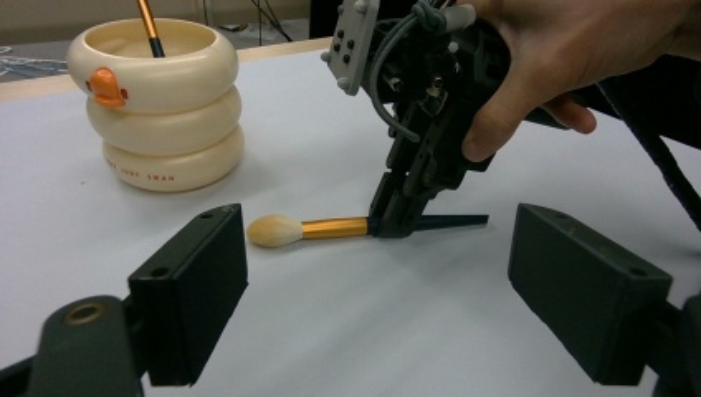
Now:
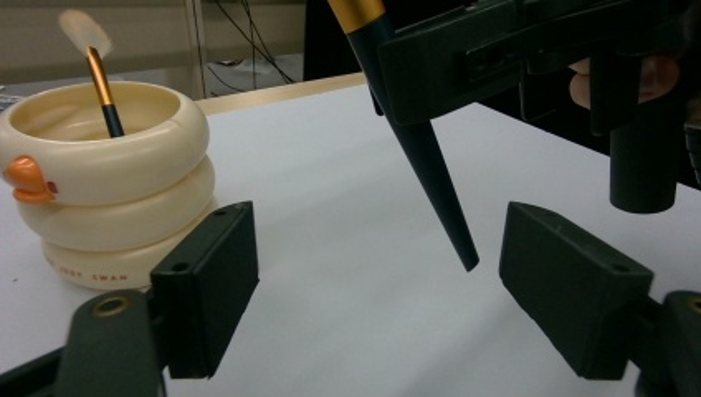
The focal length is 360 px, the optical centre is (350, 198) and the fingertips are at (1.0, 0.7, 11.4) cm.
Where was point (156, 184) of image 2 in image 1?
[199, 99]
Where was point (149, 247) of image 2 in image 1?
[190, 155]
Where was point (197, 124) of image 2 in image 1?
[230, 53]
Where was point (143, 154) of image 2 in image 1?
[188, 73]
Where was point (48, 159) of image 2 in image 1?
[119, 71]
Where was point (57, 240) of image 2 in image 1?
[119, 144]
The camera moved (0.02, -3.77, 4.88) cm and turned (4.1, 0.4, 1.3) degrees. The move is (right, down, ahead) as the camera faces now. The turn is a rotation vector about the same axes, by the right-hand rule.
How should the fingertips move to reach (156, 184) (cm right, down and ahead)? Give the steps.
Same point in image 1: (199, 99)
Lens distortion: small
Without the rotation = (199, 99) rotated by (-4.1, -0.4, -1.3) degrees = (197, 129)
Parallax in y = 129 - 184 = -55 px
Pixels from centre = 129 - 198 = -69 px
Depth = (focal length · move down - pixels from centre · move ahead) / parallax = (360 · (-3.77) - (-69) · 4.88) / (-55) = (-1357.2 - (-336.72)) / (-55) = -1020.48 / (-55) = 18.6 cm
Right of the camera ≈ -10.2 cm
Down from the camera ≈ -0.8 cm
Offset = (right, down, depth) - fingertips = (-10.2, -0.8, 18.6) - (1.0, 0.7, 11.4) = (-11.2, -1.5, 7.2) cm
Between the fingers? no
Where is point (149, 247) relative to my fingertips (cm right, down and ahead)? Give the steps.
Same point in image 1: (190, 155)
Lens distortion: small
Without the rotation = (190, 155) rotated by (-4.1, -0.4, -1.3) degrees = (187, 185)
Parallax in y = 185 - 247 = -62 px
Pixels from centre = 185 - 198 = -13 px
Depth = (focal length · move down - pixels from centre · move ahead) / parallax = (360 · (-3.77) - (-13) · 4.88) / (-62) = (-1357.2 - (-63.44)) / (-62) = -1293.76 / (-62) = 20.9 cm
Right of the camera = (x - centre x) · depth / focal length = (149 - 350) · 20.9 / 360 = -11.7 cm
Down from the camera = (y - centre y) · depth / focal length = (247 - 198) · 20.9 / 360 = 2.8 cm
Offset = (right, down, depth) - fingertips = (-11.7, 2.8, 20.9) - (1.0, 0.7, 11.4) = (-12.7, 2.1, 9.5) cm
Between the fingers? no
